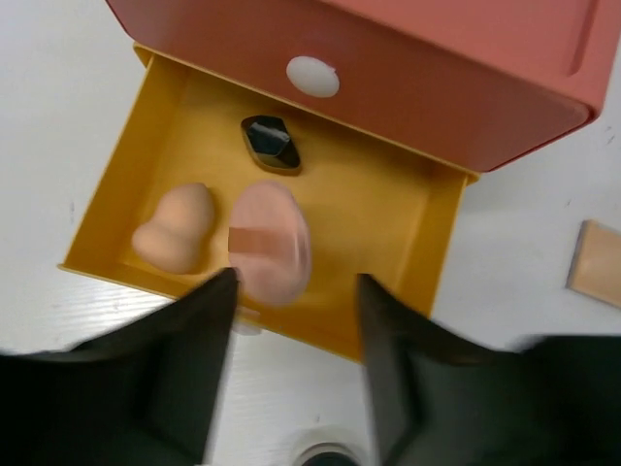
(1) What's the camera's distance to pixel (140, 77)?
A. 33 cm
B. 50 cm
Solution: A.
(2) how far is pixel (44, 295) from pixel (316, 18) in real life
A. 30 cm
B. 57 cm
Solution: A.
(3) Compare the depth of pixel (508, 108) and pixel (44, 295). Which is farther?
A. pixel (44, 295)
B. pixel (508, 108)
Solution: A.
(4) pixel (75, 120) vs pixel (316, 18), which is further away
A. pixel (316, 18)
B. pixel (75, 120)
Solution: B.
(5) How far away from the viewer does pixel (545, 179) sit?
A. 35 cm
B. 19 cm
Solution: A.
(6) What's the distance from my viewpoint to pixel (299, 409)?
A. 157 cm
B. 91 cm
C. 31 cm
D. 53 cm
Solution: C.
